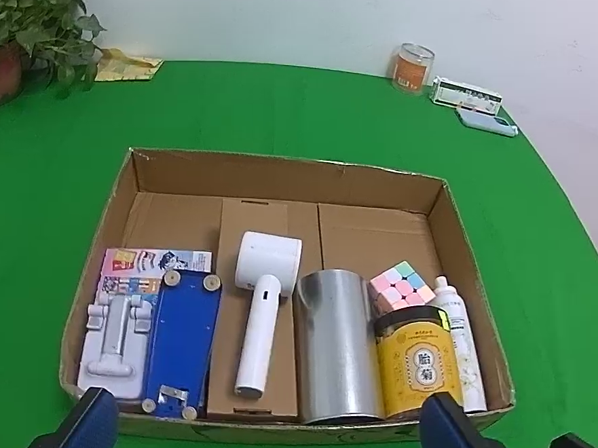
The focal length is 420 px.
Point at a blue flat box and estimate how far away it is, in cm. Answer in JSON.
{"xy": [181, 336], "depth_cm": 36.7}
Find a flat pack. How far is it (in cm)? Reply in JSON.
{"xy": [468, 98], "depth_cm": 83.0}
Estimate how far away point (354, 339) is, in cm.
36.4
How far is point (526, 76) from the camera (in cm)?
84.6
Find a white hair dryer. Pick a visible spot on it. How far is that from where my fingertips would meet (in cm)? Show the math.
Where the fingertips would meet: at (261, 383), depth ≈ 13.1 cm
White hair dryer: at (265, 302), depth ≈ 36.2 cm
Ahead = object depth − fingertip depth = 36.2 − 13.1 = 23.1 cm
Right of the fingertips ≈ 0.2 cm
Down from the fingertips ≈ -1.0 cm
Straight-line distance = √(ahead² + right² + down²) = √(23.1² + 0.2² + (-1.0)²) = 23.1 cm
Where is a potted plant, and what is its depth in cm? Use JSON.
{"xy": [7, 24], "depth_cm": 55.7}
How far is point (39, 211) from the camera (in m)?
0.543
